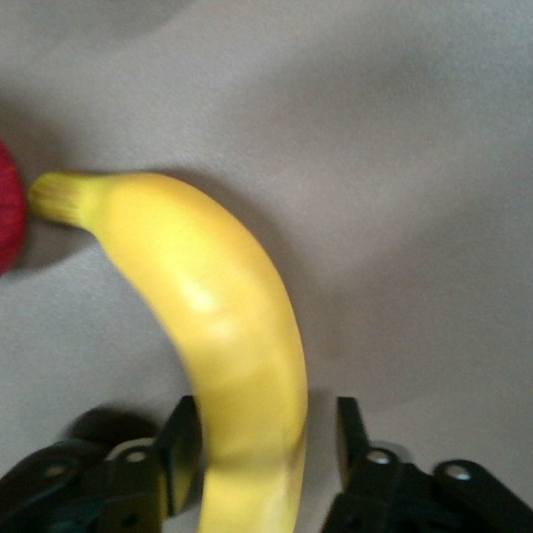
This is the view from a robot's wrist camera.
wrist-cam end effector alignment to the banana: left by 1 cm, up by 6 cm
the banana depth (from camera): 12 cm
